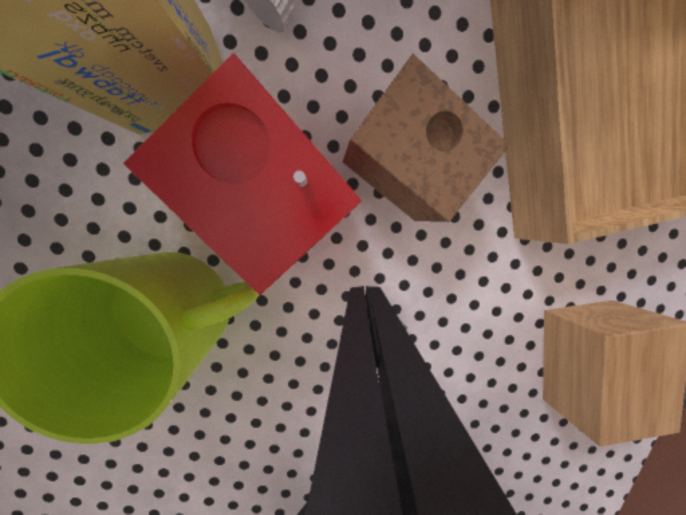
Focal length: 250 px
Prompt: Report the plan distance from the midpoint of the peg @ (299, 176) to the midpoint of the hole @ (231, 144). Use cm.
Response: 3

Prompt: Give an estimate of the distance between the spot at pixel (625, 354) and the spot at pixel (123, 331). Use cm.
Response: 32

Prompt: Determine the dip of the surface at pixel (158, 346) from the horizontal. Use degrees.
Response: 0

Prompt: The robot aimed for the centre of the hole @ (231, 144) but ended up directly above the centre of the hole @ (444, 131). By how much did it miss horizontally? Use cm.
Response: 9

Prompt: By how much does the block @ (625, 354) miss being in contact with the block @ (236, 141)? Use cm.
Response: 17

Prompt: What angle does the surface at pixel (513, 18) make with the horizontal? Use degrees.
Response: 90

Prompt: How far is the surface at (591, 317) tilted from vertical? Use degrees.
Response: 0

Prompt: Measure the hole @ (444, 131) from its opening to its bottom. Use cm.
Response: 1

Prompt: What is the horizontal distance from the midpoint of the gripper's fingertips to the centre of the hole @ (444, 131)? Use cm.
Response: 8

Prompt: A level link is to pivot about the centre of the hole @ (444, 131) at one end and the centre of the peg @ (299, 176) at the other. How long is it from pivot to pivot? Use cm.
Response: 7

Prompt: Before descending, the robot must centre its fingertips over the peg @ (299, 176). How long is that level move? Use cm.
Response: 5

